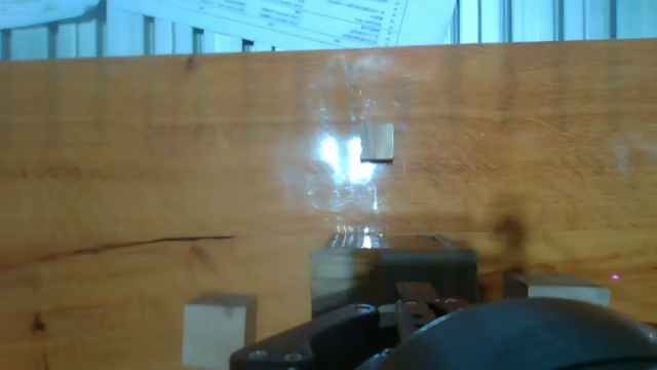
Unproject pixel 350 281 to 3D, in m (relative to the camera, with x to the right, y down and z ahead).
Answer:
(0.010, 0.061, 0.300)

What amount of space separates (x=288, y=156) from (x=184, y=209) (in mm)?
106

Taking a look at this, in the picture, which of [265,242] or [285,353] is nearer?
[285,353]

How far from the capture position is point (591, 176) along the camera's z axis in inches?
15.99

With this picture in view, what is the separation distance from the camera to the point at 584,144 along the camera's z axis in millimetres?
406

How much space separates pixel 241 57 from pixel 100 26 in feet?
0.438

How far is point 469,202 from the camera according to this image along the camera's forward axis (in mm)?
410

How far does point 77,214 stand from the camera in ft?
1.391

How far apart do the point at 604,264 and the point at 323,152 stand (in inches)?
10.37

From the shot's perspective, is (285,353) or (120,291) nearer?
(285,353)

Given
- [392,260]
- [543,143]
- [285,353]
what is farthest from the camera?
[543,143]

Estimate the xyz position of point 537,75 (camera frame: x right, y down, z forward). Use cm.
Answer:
(17.7, -9.7, 40.8)

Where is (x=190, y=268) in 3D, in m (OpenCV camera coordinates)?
(-0.131, 0.074, 0.420)

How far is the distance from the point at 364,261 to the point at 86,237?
0.274m

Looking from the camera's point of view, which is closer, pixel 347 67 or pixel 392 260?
pixel 392 260

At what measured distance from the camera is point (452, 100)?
1.347ft

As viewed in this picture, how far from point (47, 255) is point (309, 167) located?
0.252 m

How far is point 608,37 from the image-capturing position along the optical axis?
40.8cm

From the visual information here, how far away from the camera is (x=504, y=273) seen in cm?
40.7

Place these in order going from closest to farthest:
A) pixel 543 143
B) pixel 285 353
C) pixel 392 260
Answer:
pixel 285 353 → pixel 392 260 → pixel 543 143

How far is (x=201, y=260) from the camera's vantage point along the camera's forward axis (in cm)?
42.0

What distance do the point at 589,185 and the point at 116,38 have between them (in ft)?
1.450

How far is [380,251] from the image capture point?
0.300m
